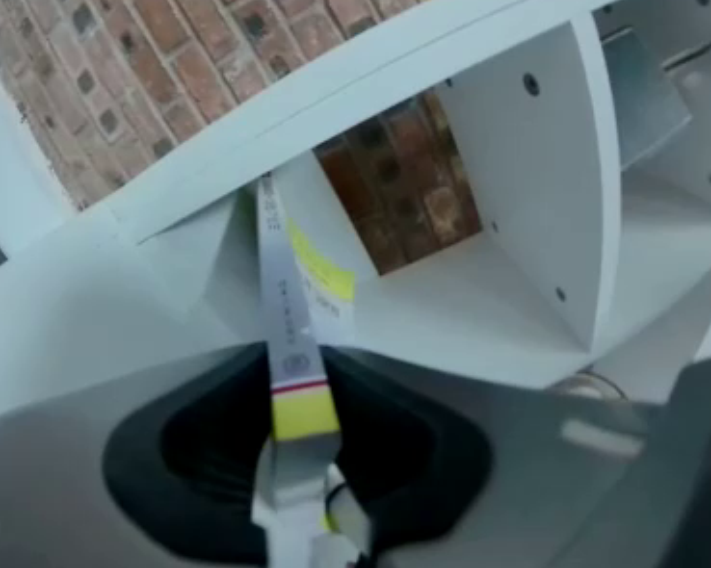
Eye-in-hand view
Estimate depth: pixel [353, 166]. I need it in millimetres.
~411 mm
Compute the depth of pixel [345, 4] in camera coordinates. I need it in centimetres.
~26.9 cm
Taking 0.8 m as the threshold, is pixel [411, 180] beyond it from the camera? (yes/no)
No
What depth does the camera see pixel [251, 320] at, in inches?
~6.6 in
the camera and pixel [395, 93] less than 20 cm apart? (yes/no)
Yes
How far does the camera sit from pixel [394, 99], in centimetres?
~10.1 cm
